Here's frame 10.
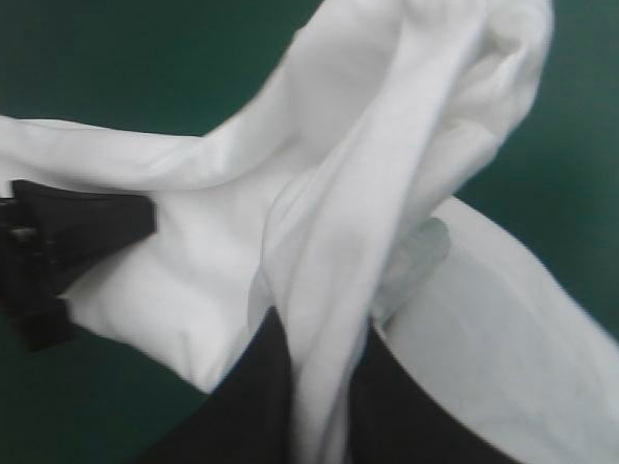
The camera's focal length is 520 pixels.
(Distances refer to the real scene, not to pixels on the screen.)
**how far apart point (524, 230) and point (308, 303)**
Approximately 14.9 centimeters.

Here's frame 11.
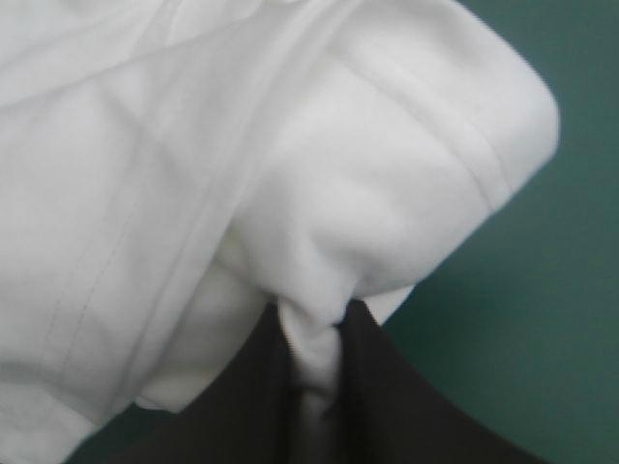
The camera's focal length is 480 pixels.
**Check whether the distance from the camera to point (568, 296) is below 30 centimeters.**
Yes.

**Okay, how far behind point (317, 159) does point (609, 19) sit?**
Approximately 4.0 centimeters.

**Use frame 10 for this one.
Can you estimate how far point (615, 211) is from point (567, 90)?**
Approximately 5.3 centimeters.

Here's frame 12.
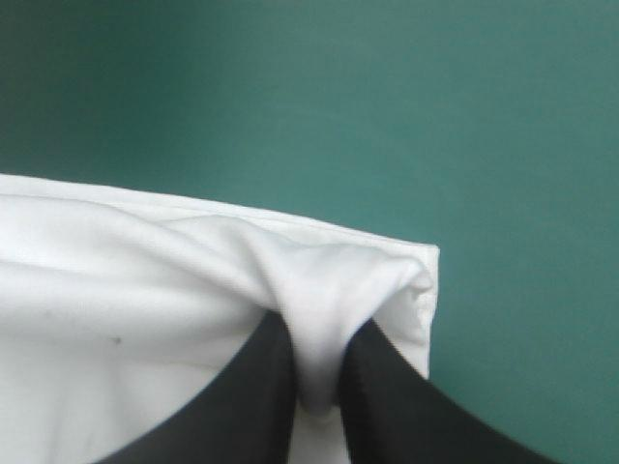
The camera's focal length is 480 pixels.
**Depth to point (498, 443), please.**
Approximately 6.4 centimeters.

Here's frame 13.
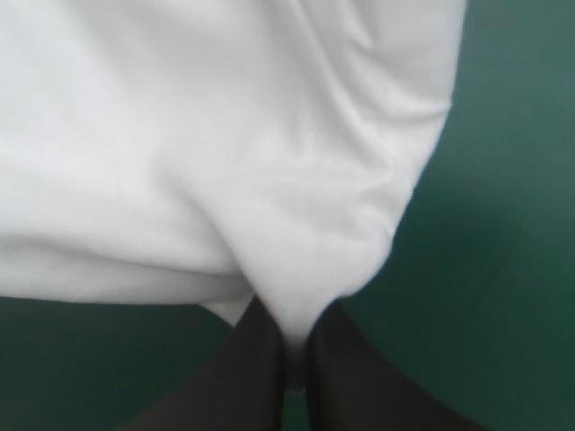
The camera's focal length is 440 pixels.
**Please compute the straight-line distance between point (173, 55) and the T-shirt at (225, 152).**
Approximately 2.9 centimeters.

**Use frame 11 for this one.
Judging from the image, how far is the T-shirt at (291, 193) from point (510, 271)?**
Approximately 9.0 centimeters.

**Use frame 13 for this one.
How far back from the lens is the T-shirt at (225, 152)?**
Approximately 12.3 centimeters.

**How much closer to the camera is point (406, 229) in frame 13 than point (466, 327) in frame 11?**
3.3 centimeters.

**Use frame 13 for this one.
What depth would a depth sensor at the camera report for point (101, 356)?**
Approximately 15.9 centimeters.

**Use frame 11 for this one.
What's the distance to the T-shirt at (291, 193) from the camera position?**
Approximately 11.2 centimeters.

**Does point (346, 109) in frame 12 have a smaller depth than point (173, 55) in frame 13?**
No.

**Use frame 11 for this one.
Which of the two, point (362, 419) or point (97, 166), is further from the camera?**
Point (97, 166).

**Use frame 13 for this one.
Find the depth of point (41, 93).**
Approximately 12.7 centimeters.

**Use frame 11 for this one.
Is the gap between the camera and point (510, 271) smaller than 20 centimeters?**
Yes.

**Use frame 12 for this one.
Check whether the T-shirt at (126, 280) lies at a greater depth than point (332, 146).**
No.

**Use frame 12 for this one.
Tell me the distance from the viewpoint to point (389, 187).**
Approximately 17.7 centimeters.

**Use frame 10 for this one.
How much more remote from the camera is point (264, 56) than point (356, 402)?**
Approximately 21.4 centimeters.

